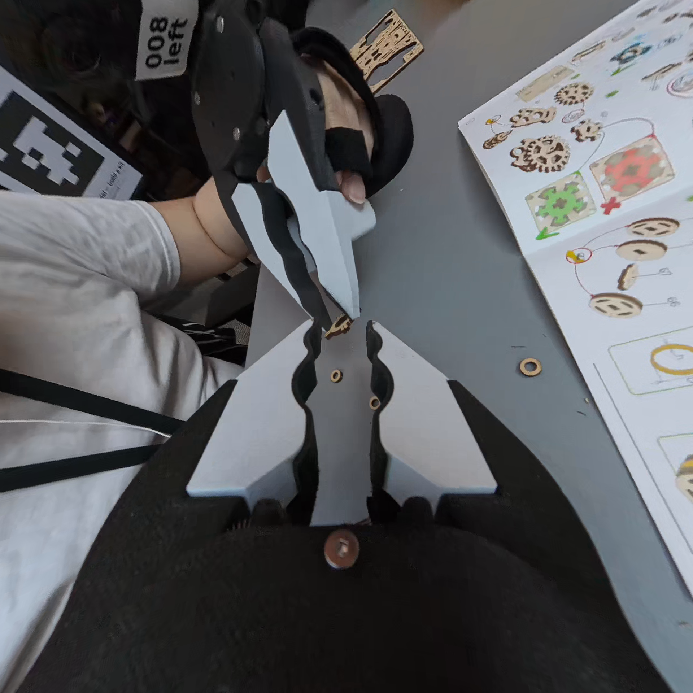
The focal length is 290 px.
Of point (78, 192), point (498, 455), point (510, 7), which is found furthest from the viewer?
point (78, 192)

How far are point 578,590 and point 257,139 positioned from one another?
20.7cm

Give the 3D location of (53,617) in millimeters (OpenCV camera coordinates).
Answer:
(-186, 172, 185)

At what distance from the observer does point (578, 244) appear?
0.15 meters

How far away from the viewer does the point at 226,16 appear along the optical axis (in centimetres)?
13.2

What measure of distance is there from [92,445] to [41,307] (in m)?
0.13

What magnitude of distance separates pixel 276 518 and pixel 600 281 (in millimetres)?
167

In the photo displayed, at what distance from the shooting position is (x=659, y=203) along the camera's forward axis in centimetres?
13.5

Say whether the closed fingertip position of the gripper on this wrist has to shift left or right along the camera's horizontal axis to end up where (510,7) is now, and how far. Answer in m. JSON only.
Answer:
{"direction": "right", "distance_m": 0.147}

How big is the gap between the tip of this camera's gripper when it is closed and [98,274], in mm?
302

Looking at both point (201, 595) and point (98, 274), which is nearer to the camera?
point (201, 595)

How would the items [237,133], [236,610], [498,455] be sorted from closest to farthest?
[236,610]
[498,455]
[237,133]

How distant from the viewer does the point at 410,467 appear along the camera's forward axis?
0.220ft

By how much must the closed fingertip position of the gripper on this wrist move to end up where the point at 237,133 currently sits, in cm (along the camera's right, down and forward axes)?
(-5.7, -10.1, 0.2)

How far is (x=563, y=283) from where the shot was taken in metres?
0.14

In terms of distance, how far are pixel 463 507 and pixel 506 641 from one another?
0.069ft

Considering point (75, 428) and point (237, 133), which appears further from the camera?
point (75, 428)

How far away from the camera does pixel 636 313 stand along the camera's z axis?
125 mm

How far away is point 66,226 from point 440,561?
0.40m

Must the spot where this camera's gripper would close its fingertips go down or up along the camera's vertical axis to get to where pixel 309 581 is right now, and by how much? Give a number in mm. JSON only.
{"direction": "down", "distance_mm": 51}

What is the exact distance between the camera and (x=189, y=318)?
6.677 ft

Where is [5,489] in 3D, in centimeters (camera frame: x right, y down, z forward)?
(-21.8, 9.2, 18.6)

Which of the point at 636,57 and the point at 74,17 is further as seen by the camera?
the point at 636,57

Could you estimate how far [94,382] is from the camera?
9.93 inches

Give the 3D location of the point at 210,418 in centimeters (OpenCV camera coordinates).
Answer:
(-3.8, 2.0, 8.1)

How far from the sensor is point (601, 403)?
0.12 meters

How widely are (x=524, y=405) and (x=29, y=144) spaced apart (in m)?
0.93
